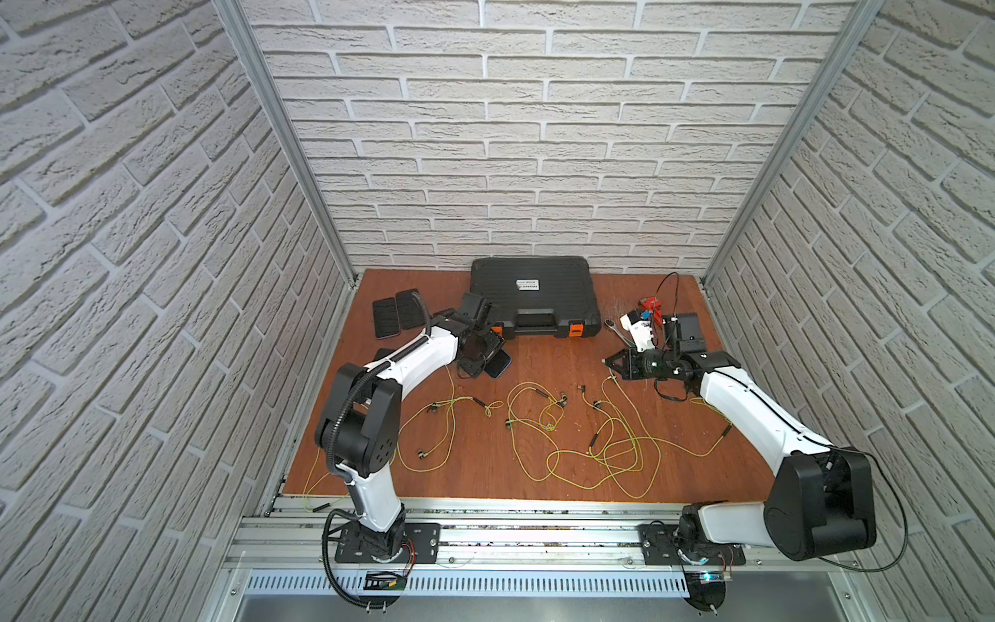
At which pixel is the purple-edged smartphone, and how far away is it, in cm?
(385, 319), 111.2 cm
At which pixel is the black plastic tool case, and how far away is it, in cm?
(540, 295), 110.7 cm
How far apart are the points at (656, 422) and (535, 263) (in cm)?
57.6
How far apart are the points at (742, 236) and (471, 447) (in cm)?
96.6
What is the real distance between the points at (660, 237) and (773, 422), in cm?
78.1
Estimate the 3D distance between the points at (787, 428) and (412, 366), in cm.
51.0
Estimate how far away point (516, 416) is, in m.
0.926
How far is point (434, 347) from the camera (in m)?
0.615
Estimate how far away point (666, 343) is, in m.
0.711
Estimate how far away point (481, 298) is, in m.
0.754
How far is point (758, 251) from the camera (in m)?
1.036
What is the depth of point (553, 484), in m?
0.836
